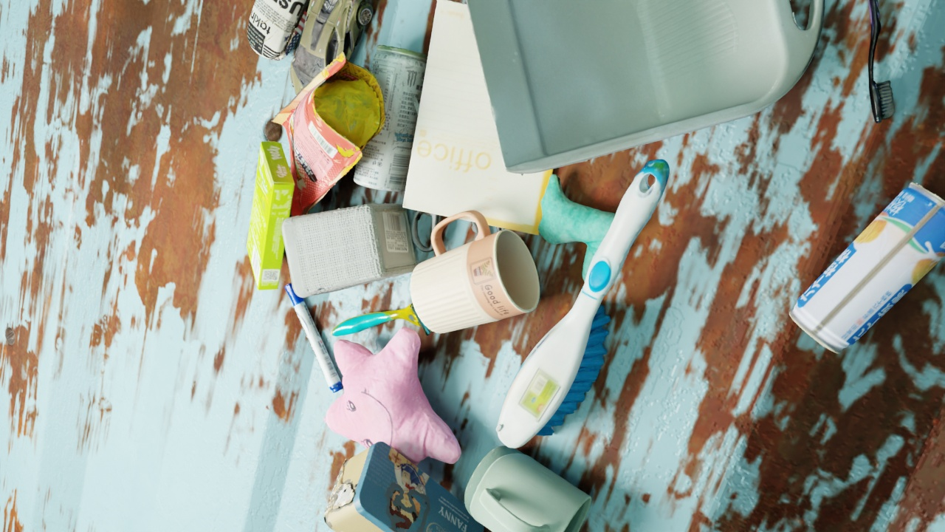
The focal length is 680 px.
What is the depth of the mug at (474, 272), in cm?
68.0
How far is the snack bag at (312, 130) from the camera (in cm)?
73.5
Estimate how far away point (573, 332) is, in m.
0.585
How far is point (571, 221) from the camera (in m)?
0.636
